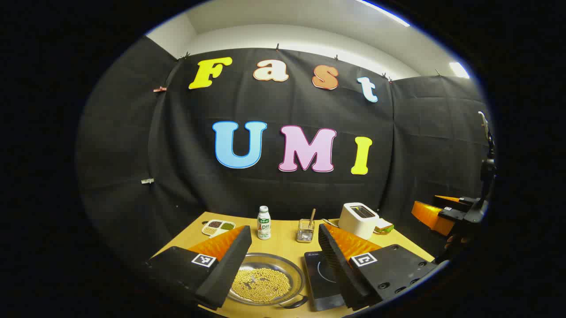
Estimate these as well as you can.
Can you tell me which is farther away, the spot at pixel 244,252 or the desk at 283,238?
Looks like the desk at 283,238.

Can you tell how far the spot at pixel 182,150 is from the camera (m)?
Approximately 0.753 m.

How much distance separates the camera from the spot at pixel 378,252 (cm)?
6.1 cm from the camera.

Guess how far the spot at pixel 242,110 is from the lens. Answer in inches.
31.0 in, roughly.

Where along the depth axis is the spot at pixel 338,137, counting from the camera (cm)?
About 86.6 cm.

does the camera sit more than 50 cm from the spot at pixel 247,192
yep

